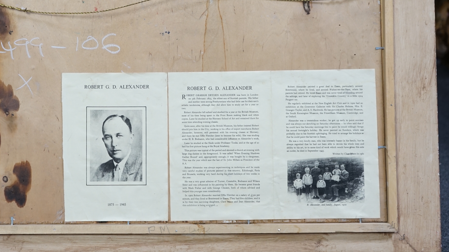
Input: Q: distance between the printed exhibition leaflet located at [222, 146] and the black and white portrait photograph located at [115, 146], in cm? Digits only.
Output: 15
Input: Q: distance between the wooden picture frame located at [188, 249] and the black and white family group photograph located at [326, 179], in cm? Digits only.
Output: 22
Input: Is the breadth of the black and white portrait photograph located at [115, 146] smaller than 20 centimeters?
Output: Yes.
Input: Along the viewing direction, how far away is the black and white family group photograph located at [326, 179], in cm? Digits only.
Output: 75
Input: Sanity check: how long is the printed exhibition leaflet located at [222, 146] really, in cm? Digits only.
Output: 44
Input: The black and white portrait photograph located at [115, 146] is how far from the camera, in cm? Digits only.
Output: 75
